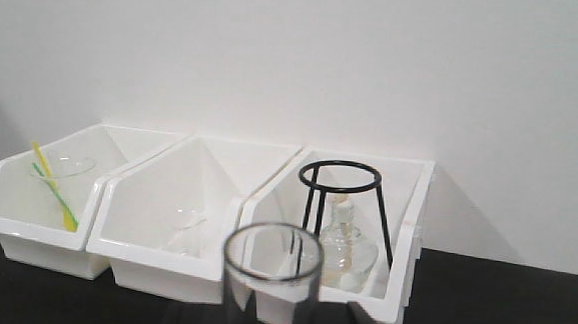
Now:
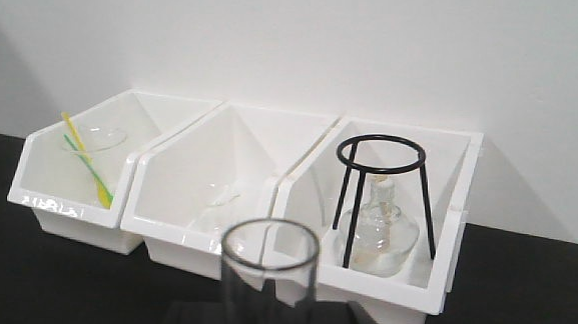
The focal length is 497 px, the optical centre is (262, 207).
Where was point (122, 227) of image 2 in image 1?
[88, 249]
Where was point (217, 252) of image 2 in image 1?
[186, 272]
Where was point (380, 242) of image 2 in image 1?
[341, 261]
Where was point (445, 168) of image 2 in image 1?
[400, 193]
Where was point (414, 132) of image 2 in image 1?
[369, 160]
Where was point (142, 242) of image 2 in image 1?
[108, 267]
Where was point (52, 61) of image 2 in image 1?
[22, 95]
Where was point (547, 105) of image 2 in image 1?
[490, 135]
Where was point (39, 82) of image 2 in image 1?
[8, 115]
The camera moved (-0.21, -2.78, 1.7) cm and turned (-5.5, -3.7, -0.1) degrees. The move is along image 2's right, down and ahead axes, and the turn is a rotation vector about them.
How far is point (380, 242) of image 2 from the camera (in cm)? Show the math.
Match in image 1: (341, 261)
Lens distortion: small
With the camera's turn undone = (341, 261) rotated by (5.5, 3.7, 0.1) degrees = (374, 214)
Disparity in y = 214 - 242 = -28 px
Pixels from centre = 214 - 207 = 7 px
Depth = (focal length × move down - pixels from centre × move ahead) / disparity = (497 × (-2.78) - 7 × 1.7) / (-28) = (-1381.66 - 11.9) / (-28) = -1393.56 / (-28) = 49.8 cm
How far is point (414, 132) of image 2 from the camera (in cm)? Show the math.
Match in image 1: (369, 160)
Lens distortion: small
With the camera's turn undone = (369, 160) rotated by (5.5, 3.7, 0.1) degrees = (405, 110)
Disparity in y = 110 - 132 = -22 px
Pixels from centre = 110 - 207 = -97 px
Depth = (focal length × move down - pixels from centre × move ahead) / disparity = (497 × (-2.78) - (-97) × 1.7) / (-22) = (-1381.66 - (-164.9)) / (-22) = -1216.76 / (-22) = 55.3 cm
